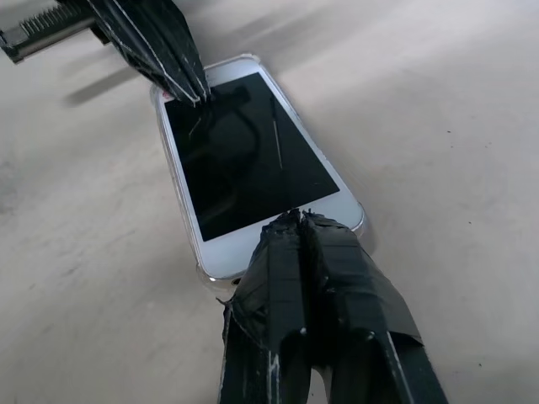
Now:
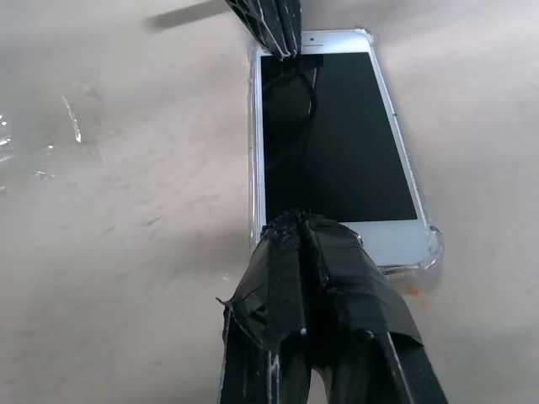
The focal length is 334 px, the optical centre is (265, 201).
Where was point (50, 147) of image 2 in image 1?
out of view
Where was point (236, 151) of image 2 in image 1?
[148, 186]
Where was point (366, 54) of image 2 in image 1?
[257, 73]
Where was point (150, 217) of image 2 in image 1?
[71, 266]
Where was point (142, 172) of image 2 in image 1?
[60, 227]
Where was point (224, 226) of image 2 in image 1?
[142, 257]
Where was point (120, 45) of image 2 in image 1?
[30, 117]
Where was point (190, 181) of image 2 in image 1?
[107, 223]
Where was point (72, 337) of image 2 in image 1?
out of view
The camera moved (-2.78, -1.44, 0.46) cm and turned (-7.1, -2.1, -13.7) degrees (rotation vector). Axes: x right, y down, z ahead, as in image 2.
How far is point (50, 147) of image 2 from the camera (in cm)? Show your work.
In image 1: out of view, so can't triangulate
Estimated depth: about 13.4 cm
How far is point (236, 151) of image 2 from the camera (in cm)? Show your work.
In image 1: (148, 186)
Lens distortion: small
With the camera's turn undone = (148, 186) rotated by (7.1, 2.1, 13.7) degrees = (171, 119)
Parallax in x = 171 - 236 = -65 px
Pixels from centre = 171 - 265 = -94 px
Depth = (focal length * move right - pixels from centre * move ahead) / parallax = (334 * (-2.78) - (-94) * 0.46) / (-65) = (-928.52 - (-43.24)) / (-65) = -885.28 / (-65) = 13.6 cm
